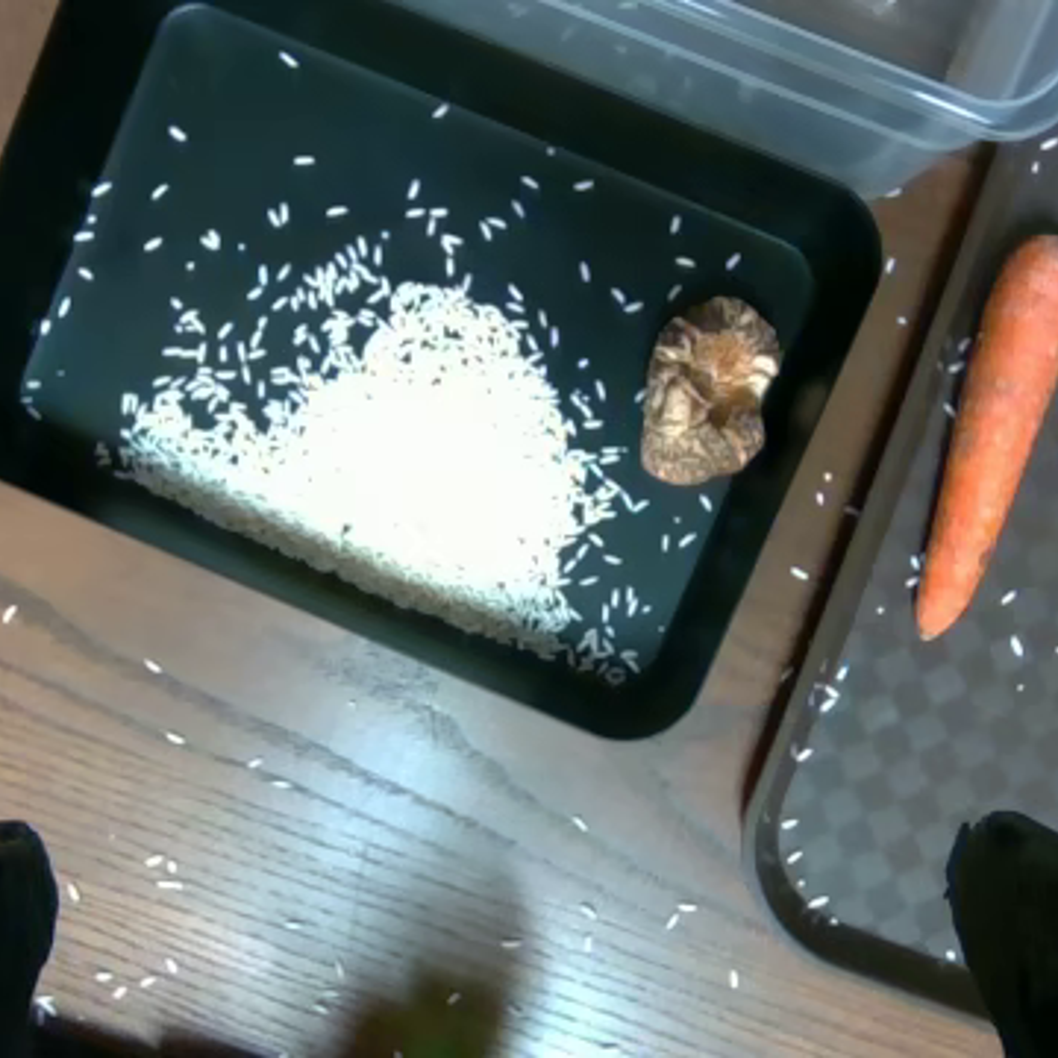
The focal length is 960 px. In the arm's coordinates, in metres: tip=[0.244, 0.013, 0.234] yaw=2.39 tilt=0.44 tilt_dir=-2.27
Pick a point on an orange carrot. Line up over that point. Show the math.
Orange carrot: pixel (1035, 307)
Where the gripper would land: (516, 613)
Offset right in the picture ≈ 0.165 m
Offset up in the picture ≈ 0.103 m
Picture right, in the arm's axes = (cos(yaw), sin(yaw)) = (cos(2.39), sin(2.39)) = (-0.731, 0.683)
Picture up, in the arm's axes = (-sin(yaw), cos(yaw)) = (-0.683, -0.731)
Move = offset right * picture right + offset up * picture up = 0.165 * (-0.731, 0.683) + 0.103 * (-0.683, -0.731) = (-0.191, 0.037) m
Target = tip + move = (0.244, 0.013) + (-0.191, 0.037) = (0.053, 0.050) m
Length of the move = sqrt((-0.191)^2 + 0.037^2) = 0.195 m
Lined up before the move (within 0.02 m)? 0.195 >= 0.02, so no
